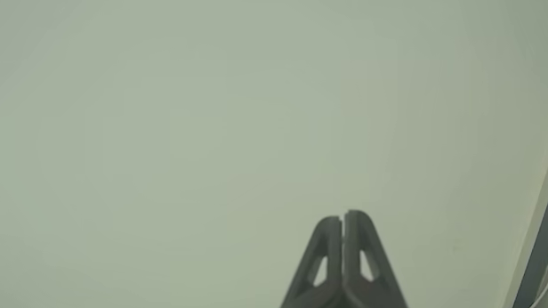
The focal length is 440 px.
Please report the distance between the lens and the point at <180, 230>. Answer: approximately 82.7 centimetres
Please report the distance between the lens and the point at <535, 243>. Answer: approximately 81.5 centimetres
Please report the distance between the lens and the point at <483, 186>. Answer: approximately 78.1 centimetres
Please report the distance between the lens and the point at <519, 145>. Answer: approximately 74.8 centimetres
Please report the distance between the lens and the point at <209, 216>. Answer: approximately 81.6 centimetres
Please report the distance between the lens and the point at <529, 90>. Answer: approximately 70.9 centimetres
